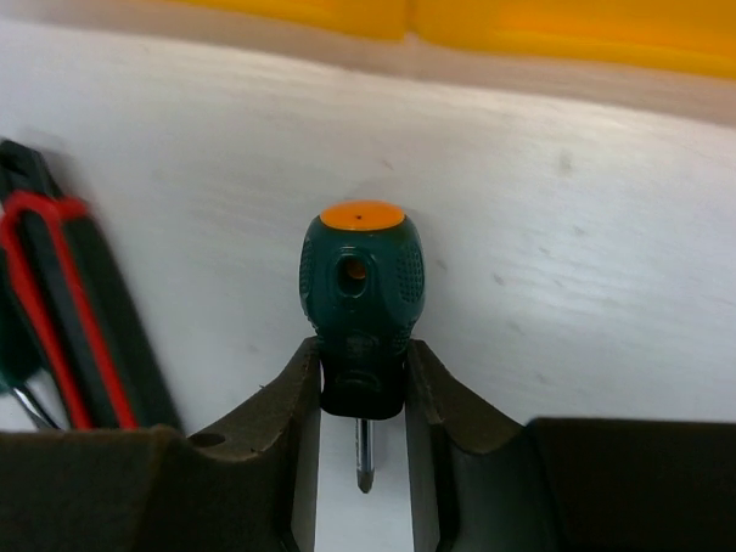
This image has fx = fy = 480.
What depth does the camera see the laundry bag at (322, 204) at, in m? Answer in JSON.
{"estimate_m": null}

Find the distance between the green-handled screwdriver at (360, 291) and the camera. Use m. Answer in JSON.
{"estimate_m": 0.120}

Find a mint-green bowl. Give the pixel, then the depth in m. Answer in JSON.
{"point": null, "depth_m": null}

